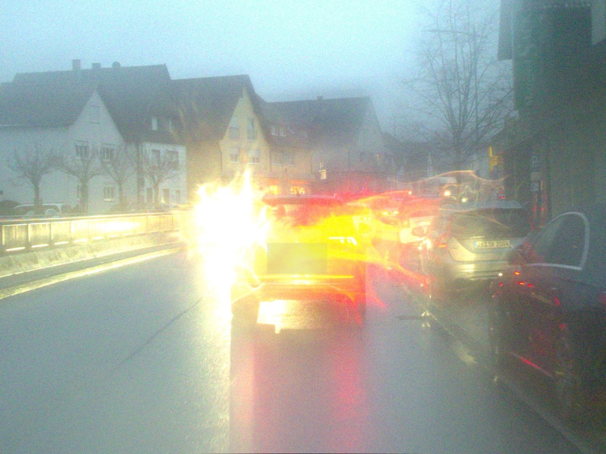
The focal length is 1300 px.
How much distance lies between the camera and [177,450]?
26.5ft

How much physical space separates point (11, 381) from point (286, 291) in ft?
18.7

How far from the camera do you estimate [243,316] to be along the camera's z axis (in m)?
16.3

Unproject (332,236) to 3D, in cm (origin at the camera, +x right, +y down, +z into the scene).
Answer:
(37, 12, 1630)

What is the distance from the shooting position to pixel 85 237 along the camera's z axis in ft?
101

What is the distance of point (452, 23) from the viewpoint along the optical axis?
2457cm

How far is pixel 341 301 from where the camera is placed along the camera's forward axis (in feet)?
53.4

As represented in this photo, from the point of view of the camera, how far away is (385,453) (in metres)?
7.99

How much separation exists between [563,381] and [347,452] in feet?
5.58

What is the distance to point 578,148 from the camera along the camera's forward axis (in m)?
32.1

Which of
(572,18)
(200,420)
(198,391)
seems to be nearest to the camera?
(200,420)

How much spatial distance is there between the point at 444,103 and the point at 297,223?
894 centimetres

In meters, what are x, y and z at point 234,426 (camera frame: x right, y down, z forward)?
(-0.47, 1.35, 8.88)

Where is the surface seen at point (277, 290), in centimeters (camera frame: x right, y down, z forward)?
(-32, 80, 1627)

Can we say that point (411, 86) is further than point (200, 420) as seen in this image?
Yes

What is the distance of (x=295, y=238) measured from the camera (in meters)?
16.3

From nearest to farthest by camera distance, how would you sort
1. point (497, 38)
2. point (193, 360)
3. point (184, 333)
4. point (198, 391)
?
point (198, 391) → point (193, 360) → point (184, 333) → point (497, 38)

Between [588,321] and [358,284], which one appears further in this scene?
[358,284]

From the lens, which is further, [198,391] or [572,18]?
[572,18]

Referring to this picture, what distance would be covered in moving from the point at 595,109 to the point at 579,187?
3.76 metres

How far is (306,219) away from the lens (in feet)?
53.6

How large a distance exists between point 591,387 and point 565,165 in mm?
25229

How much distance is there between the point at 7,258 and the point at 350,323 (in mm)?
9822
